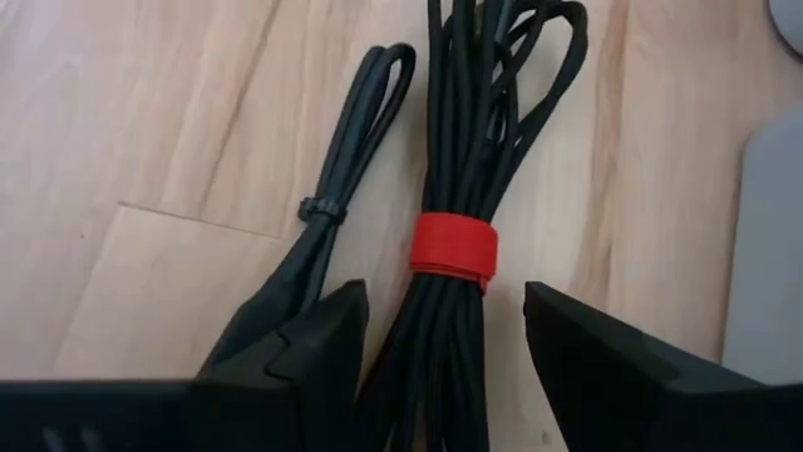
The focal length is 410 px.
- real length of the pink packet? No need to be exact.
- not in this picture
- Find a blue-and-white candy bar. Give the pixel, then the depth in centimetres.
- blue-and-white candy bar not found
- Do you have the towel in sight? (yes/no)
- no
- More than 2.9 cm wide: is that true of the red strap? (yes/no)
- no
